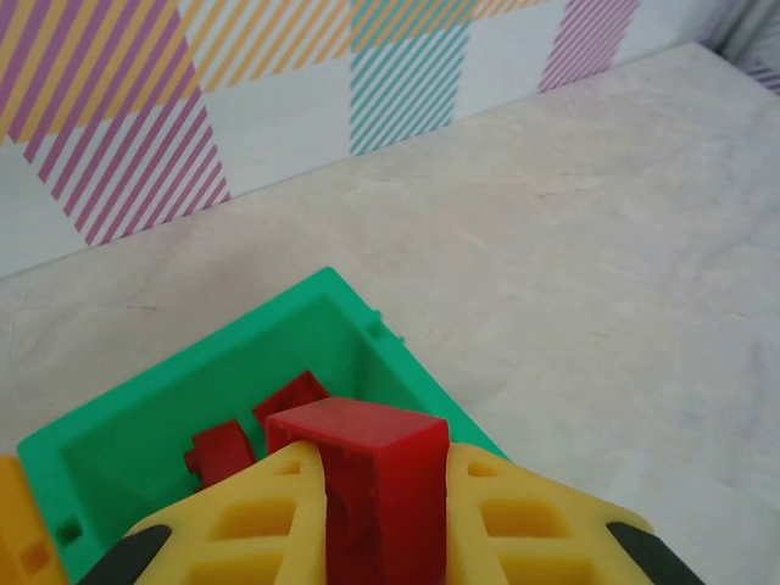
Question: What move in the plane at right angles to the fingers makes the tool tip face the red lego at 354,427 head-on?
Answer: Roughly 6 millimetres left and 14 millimetres up.

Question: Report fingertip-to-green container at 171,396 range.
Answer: roughly 106 millimetres

